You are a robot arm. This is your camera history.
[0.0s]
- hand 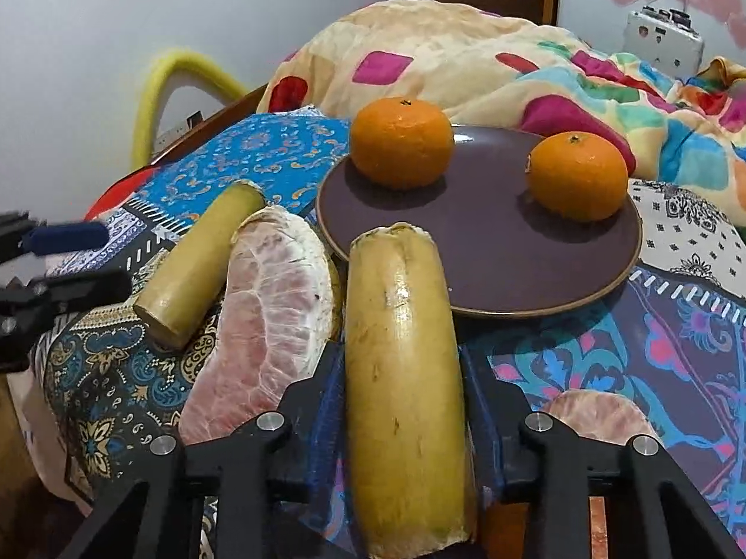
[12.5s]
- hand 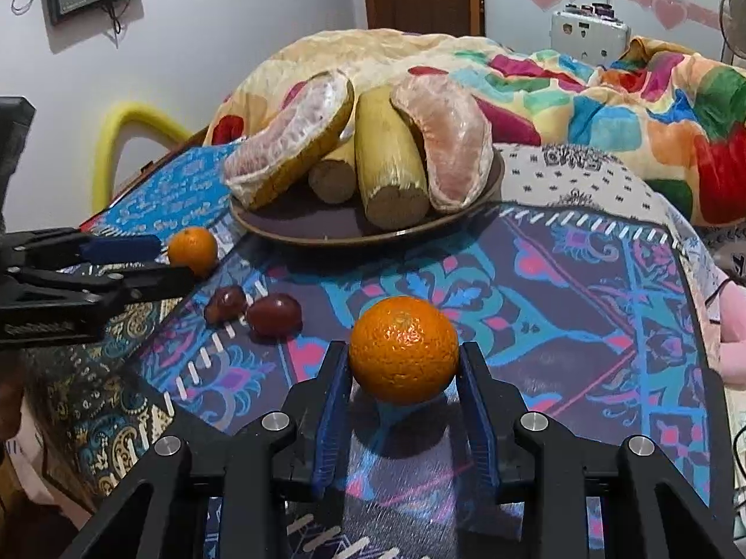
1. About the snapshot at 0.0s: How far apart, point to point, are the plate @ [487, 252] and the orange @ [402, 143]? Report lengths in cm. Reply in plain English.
7.8 cm
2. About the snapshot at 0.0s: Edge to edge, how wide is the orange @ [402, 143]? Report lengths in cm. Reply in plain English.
About 6.3 cm across.
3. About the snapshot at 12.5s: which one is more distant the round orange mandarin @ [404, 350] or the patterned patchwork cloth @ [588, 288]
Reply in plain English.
The patterned patchwork cloth is the farther one.
